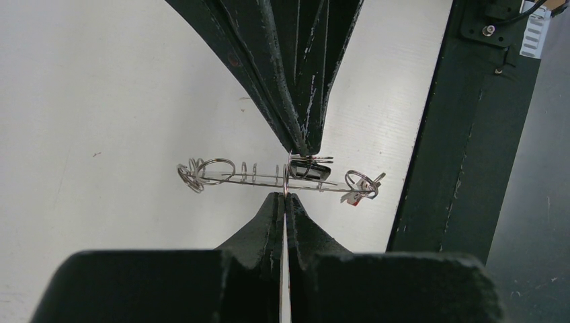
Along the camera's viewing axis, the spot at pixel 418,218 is 38.9 cm out.
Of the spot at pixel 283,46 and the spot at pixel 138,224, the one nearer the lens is the spot at pixel 283,46.
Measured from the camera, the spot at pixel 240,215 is 39.0 cm away.
